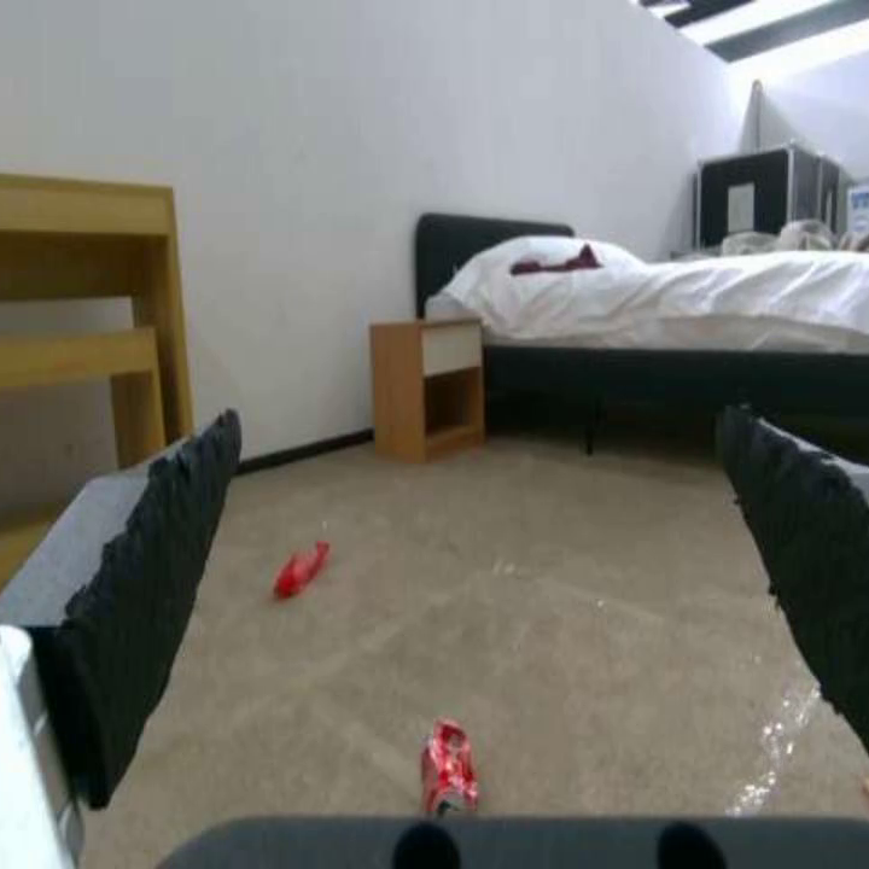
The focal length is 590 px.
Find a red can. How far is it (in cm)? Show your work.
Pixel: (449, 762)
Endpoints: (420, 768), (474, 766)
Apparent size = sqrt((474 - 420)^2 + (768 - 766)^2) = 54 px
True size: about 7.3 cm
Distance from the camera = focal length * true size / apparent size = 590 * 7.3 / 54 = 79.8 cm
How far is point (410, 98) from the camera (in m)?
2.932
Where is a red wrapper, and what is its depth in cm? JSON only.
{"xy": [299, 566], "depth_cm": 143.7}
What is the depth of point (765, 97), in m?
5.696
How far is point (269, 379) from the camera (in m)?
2.494
